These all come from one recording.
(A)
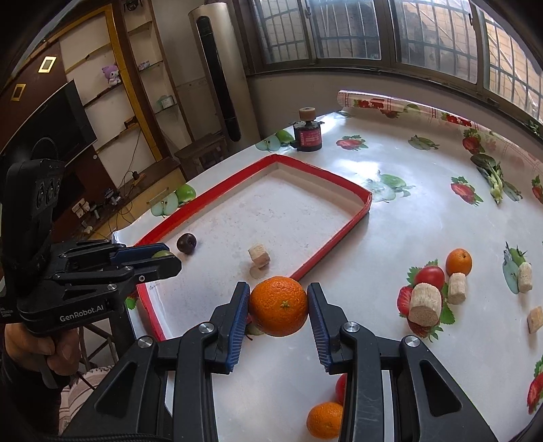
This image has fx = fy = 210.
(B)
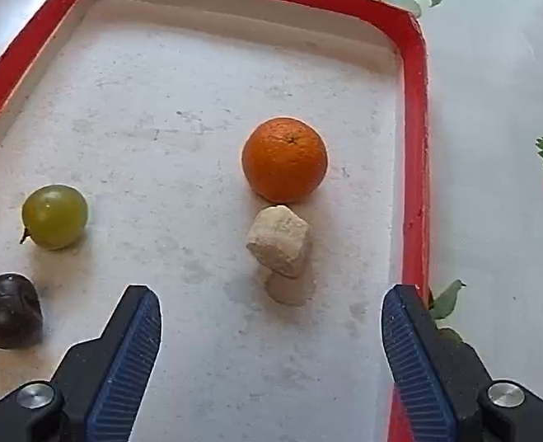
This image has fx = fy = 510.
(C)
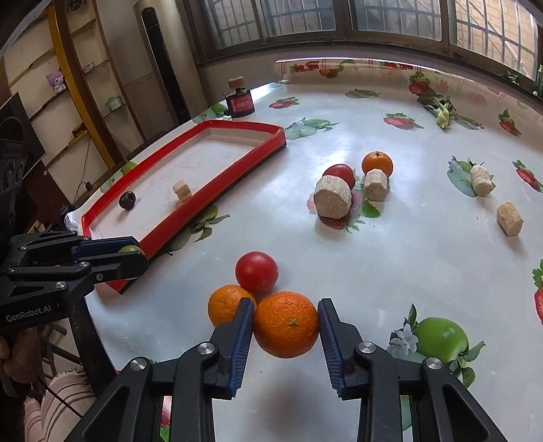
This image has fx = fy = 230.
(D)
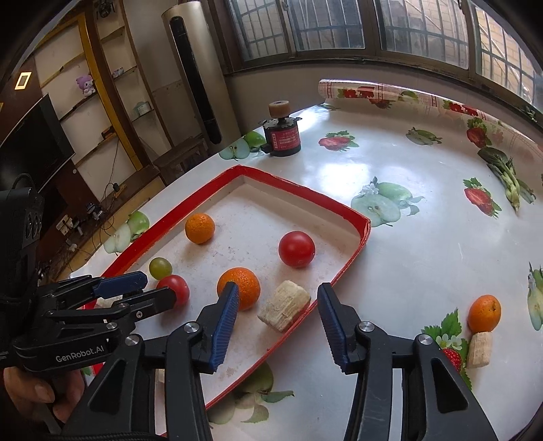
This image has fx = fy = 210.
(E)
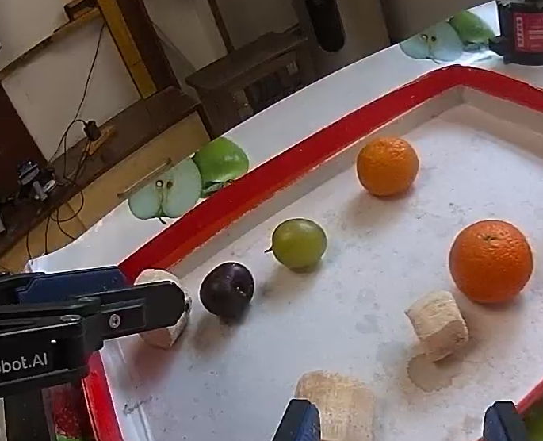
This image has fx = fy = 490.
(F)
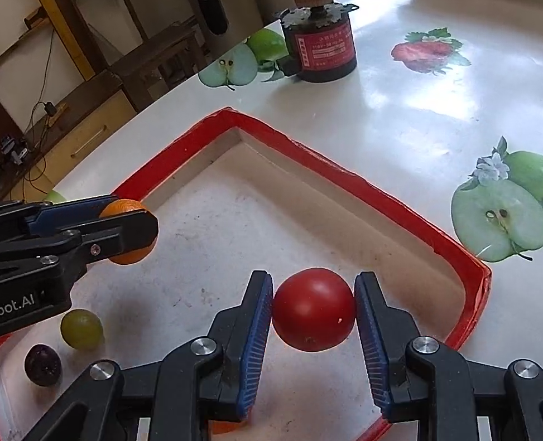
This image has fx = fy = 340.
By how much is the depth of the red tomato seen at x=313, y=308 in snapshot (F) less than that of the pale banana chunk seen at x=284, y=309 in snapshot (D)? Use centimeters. 3.3
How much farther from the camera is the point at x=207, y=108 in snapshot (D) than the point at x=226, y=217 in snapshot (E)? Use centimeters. 122.9
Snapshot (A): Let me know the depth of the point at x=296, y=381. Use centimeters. 15.0
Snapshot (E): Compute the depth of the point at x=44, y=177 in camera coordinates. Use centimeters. 177.6
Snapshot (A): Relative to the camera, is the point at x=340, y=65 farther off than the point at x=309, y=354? Yes.
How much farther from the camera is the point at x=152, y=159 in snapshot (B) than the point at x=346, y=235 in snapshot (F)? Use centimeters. 5.0
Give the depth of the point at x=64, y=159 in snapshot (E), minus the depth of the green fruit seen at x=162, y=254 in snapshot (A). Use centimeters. 176.8
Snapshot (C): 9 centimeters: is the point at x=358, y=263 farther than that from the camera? Yes.
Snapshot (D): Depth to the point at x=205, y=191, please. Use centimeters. 26.8
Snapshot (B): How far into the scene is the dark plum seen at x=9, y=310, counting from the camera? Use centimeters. 16.3
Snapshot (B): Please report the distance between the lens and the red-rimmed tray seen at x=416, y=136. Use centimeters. 23.3
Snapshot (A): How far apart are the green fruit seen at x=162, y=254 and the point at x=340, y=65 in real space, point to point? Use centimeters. 166.3
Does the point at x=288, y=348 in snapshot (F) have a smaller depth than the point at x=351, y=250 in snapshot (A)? Yes.
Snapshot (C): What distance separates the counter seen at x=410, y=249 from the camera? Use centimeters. 17.3
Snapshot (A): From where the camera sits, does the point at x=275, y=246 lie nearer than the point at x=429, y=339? No.
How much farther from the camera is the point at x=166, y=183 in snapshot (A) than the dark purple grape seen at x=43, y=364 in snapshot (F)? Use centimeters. 142.7
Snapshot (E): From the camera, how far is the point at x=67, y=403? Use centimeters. 23.4
